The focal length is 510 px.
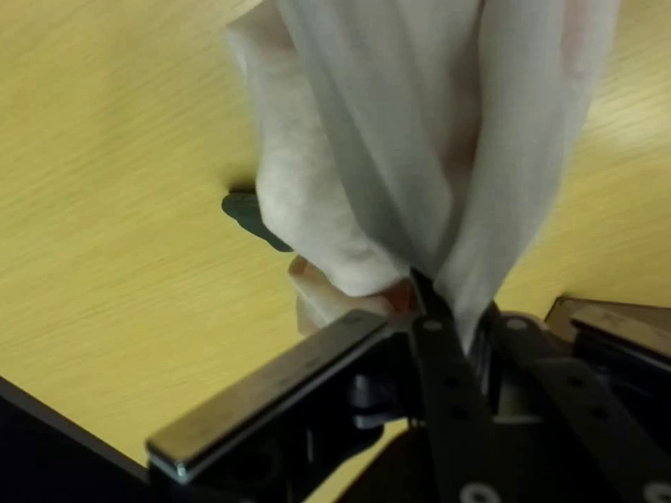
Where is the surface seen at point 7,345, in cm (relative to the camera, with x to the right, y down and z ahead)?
(-29.2, 8.4, 47.4)

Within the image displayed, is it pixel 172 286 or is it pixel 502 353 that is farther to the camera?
pixel 172 286

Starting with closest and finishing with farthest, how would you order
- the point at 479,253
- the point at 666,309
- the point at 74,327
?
1. the point at 479,253
2. the point at 666,309
3. the point at 74,327

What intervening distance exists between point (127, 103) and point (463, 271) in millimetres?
252

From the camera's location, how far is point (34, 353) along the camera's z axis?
1.575 ft

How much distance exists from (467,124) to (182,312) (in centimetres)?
33.9

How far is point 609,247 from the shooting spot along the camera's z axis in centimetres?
36.5

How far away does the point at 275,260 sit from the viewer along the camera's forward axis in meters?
0.392

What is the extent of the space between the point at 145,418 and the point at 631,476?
21.75 inches

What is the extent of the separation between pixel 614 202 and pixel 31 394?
1.805 feet

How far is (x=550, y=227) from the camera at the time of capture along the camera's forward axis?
1.167 feet

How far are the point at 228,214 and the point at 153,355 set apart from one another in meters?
0.194

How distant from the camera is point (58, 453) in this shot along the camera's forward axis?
1.860 meters

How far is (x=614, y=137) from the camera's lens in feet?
1.012

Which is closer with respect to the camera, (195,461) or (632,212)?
(195,461)

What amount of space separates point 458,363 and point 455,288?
0.043 meters

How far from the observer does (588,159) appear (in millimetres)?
320

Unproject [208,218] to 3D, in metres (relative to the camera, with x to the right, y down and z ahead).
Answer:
(-0.089, -0.023, 0.368)

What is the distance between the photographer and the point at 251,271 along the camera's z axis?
0.401m

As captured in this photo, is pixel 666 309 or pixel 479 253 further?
pixel 666 309

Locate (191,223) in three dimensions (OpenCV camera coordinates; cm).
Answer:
(-10.2, -2.0, 37.1)

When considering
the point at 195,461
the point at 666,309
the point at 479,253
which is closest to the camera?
the point at 195,461

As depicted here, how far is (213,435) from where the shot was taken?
0.286ft
